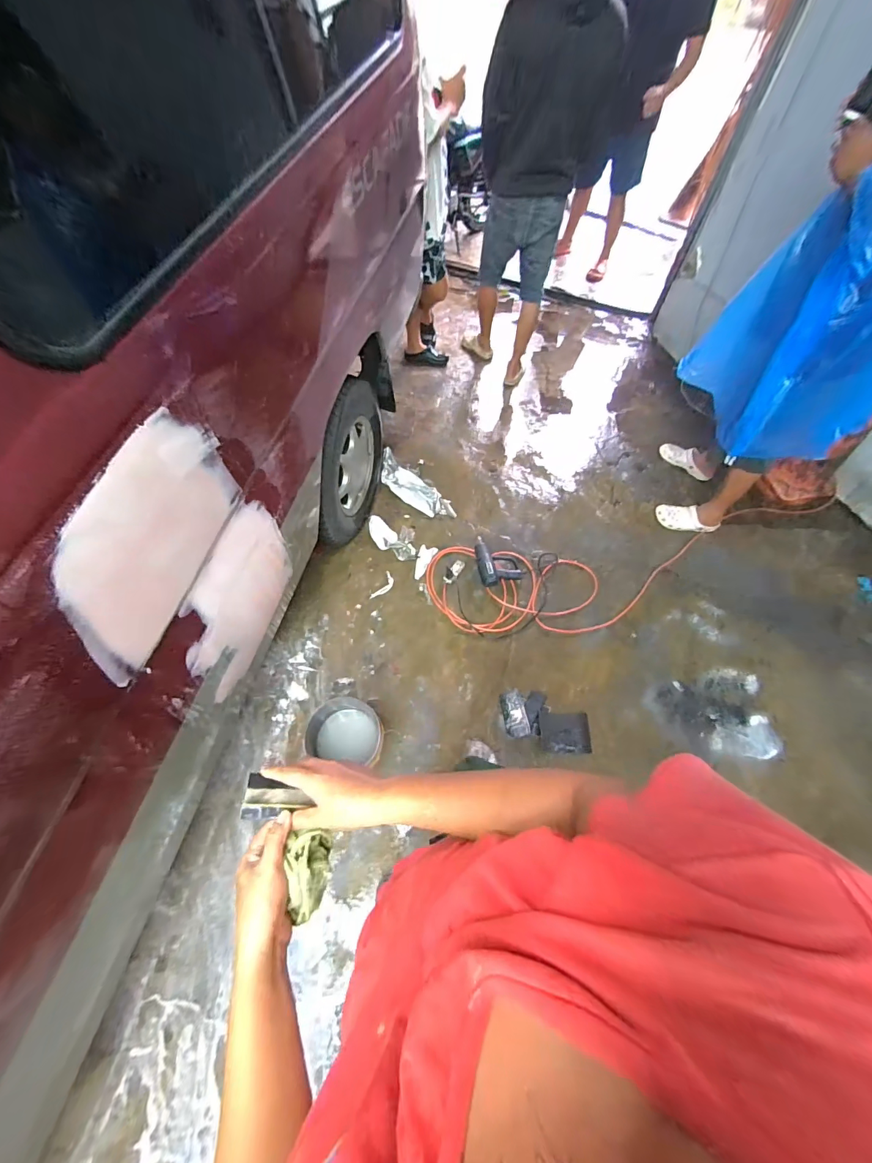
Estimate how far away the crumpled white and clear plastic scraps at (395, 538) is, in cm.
182.9
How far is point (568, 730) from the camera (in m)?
1.496
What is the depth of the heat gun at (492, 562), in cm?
178.4
